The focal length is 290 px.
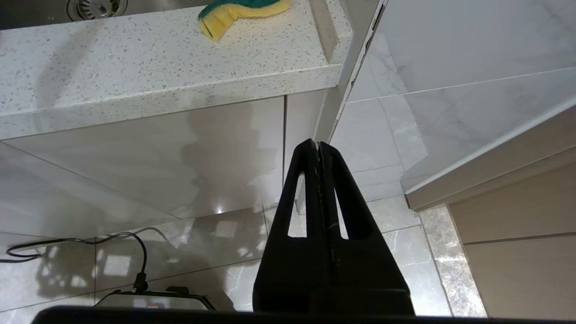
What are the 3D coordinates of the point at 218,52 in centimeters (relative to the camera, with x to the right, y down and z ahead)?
(-6.7, -10.5, 27.4)

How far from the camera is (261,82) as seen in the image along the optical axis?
0.265m

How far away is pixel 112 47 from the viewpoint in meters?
0.277

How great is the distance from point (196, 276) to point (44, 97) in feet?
2.332

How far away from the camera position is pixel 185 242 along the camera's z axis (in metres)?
0.880

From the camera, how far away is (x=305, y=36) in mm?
275

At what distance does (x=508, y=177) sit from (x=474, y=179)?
68 mm

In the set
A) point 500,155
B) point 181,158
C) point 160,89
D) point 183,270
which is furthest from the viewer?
point 183,270

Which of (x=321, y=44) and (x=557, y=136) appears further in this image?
(x=557, y=136)

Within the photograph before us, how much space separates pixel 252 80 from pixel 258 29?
60 millimetres

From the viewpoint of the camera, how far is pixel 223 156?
16.40 inches

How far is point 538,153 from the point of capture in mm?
498

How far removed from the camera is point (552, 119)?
46.0 cm

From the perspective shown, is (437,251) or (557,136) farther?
(437,251)

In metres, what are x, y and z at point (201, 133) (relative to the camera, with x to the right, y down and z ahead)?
(-0.103, -0.035, 0.341)

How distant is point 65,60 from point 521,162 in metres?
0.698

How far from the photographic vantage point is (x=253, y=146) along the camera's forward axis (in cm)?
40.3

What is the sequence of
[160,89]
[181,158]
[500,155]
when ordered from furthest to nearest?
[500,155] > [181,158] > [160,89]

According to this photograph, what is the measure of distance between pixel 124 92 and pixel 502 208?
77.2 centimetres

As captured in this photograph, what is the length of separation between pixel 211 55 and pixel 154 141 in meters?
0.133

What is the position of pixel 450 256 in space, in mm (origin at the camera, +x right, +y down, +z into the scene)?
(490, 285, 880)

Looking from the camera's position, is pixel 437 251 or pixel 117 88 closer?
pixel 117 88

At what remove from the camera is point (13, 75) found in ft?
0.872
